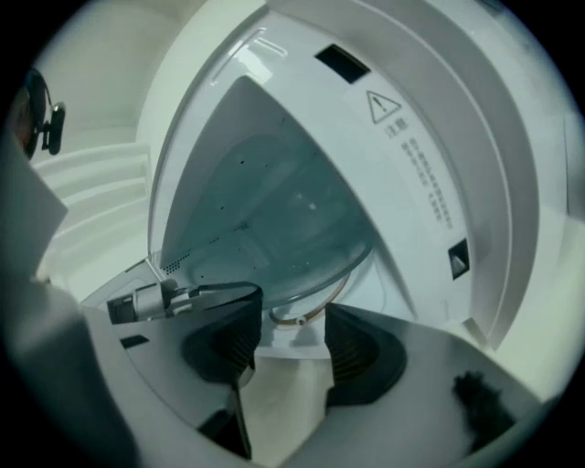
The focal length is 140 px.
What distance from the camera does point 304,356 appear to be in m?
0.12

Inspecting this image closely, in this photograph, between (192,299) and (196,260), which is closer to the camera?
(192,299)

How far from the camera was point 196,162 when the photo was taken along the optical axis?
0.258ft

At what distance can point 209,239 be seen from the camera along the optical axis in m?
0.29

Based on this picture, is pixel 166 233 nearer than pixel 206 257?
Yes

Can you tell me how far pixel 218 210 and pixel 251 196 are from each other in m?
0.09

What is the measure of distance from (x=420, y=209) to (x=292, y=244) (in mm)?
337

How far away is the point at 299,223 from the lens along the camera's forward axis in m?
0.34

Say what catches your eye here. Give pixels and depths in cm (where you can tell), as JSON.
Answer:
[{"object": "plate", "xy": [275, 229], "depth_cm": 37.5}, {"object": "tan roller ring", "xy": [315, 310]}]

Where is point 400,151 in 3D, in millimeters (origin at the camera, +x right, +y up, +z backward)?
(40, 30, -39)

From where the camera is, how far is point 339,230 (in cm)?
30.8

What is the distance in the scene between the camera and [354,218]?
0.29 metres

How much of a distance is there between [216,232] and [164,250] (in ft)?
0.51

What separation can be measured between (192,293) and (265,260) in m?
0.28

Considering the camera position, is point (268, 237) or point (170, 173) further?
point (268, 237)

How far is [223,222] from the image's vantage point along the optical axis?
11.32 inches

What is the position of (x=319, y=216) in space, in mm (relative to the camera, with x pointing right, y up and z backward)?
(61, 39, -317)

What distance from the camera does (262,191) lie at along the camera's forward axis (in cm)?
29.4
